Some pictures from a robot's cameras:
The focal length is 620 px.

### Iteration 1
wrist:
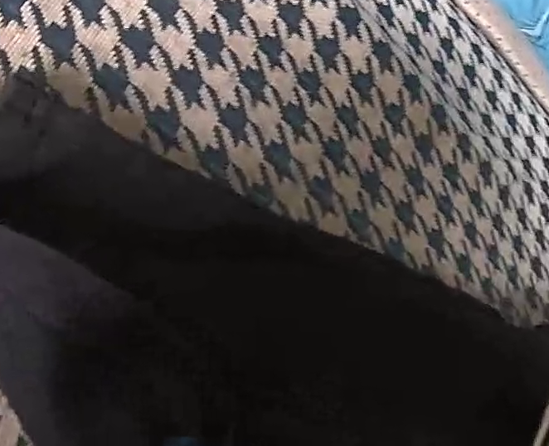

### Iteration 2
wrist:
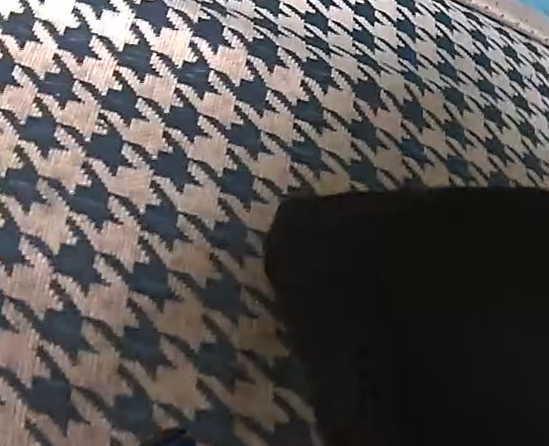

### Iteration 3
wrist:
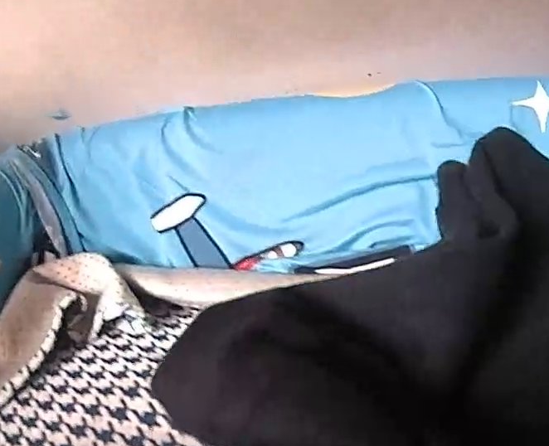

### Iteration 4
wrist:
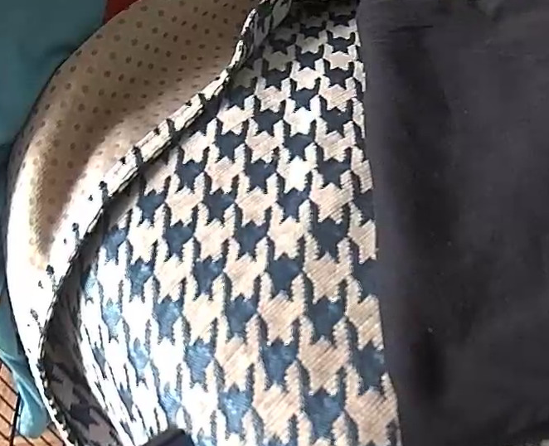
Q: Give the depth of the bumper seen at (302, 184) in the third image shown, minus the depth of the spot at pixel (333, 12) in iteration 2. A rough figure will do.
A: 246 mm
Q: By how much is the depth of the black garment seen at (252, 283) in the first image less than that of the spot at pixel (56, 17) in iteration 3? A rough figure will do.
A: 556 mm
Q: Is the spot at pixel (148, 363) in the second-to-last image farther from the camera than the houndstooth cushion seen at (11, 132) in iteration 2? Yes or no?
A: yes
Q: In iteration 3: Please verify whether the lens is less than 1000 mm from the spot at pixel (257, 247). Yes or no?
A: yes
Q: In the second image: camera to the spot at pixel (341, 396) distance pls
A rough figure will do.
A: 181 mm
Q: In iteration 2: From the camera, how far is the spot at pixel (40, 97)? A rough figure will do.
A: 212 mm
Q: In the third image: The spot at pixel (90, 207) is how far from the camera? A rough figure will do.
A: 619 mm
